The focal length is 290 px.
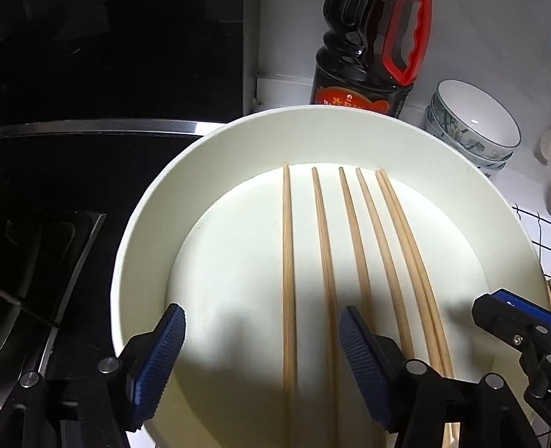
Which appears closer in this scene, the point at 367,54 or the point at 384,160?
the point at 367,54

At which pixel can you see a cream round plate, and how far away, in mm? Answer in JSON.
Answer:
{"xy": [140, 250], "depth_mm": 149}

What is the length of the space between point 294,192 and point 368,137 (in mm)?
84

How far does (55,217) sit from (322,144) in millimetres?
271

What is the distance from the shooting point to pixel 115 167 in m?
0.28

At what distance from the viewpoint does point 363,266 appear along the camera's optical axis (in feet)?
0.66

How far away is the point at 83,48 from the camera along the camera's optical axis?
234 mm

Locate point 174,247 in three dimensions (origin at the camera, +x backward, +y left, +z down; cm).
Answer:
(-19.2, 7.0, 1.6)

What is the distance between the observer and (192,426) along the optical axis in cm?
12.3

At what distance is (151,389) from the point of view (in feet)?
0.23

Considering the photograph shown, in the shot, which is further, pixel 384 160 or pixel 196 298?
pixel 384 160

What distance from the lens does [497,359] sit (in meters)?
0.16

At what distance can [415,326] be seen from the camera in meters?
0.18

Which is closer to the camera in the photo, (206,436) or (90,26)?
(206,436)

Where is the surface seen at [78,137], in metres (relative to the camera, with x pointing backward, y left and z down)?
(-0.315, 0.265, -0.121)

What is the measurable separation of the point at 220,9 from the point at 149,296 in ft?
0.80

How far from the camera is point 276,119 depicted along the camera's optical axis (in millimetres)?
216

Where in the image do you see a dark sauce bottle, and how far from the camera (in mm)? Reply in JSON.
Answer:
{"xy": [371, 38], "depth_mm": 199}

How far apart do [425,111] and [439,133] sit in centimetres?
4.4
